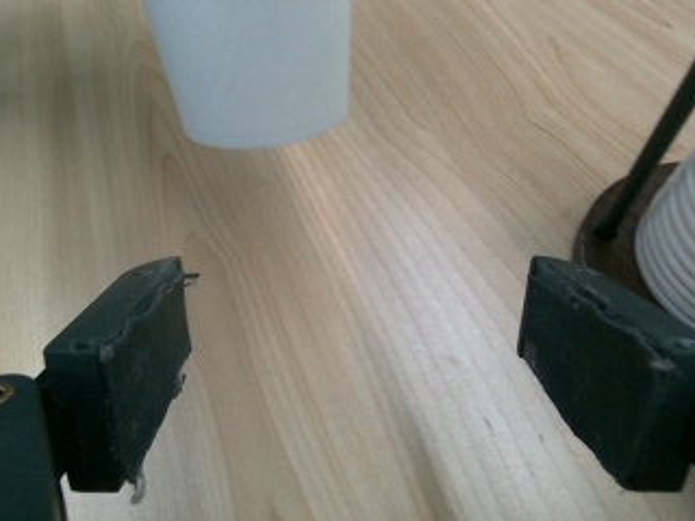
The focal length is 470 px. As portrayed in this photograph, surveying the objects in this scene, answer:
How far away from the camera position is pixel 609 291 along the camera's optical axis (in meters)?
0.08

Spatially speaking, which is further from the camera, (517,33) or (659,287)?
(517,33)

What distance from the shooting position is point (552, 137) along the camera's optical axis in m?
0.23

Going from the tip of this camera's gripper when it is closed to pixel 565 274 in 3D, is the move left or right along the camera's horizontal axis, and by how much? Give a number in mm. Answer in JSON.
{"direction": "right", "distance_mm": 39}

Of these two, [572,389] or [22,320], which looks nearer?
[572,389]

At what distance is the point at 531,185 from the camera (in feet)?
0.72

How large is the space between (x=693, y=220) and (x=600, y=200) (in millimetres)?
49

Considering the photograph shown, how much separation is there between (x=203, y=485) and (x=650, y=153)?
0.18 m

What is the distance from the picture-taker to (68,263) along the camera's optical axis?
0.22 m

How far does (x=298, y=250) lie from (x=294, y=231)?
0.037 ft

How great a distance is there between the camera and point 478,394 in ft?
0.57

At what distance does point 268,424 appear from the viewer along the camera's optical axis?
0.564 ft

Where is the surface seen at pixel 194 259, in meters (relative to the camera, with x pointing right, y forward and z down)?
(-0.071, 0.213, -0.001)

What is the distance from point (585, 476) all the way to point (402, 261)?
0.327ft

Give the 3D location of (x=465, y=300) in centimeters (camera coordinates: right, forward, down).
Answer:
(4.7, 19.3, 1.6)

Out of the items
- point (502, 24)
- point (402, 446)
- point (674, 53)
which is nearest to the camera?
point (402, 446)

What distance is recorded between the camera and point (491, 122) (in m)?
0.24

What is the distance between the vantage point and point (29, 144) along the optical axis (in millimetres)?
265

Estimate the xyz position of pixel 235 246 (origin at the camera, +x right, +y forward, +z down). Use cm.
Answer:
(-5.2, 21.5, -0.7)

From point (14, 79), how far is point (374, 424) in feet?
1.06

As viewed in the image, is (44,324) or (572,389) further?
(44,324)

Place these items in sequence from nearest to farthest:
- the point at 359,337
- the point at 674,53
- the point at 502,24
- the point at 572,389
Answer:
the point at 572,389 < the point at 359,337 < the point at 674,53 < the point at 502,24

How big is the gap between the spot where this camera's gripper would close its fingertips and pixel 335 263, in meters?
0.09

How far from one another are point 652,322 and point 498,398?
0.11m

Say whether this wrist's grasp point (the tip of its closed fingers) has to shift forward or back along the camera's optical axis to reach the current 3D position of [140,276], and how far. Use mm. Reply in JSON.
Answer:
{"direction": "back", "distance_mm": 26}

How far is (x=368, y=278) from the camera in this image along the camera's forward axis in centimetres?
20.1

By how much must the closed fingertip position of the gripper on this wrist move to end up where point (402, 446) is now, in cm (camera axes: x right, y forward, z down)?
(1.8, 5.3, 5.8)
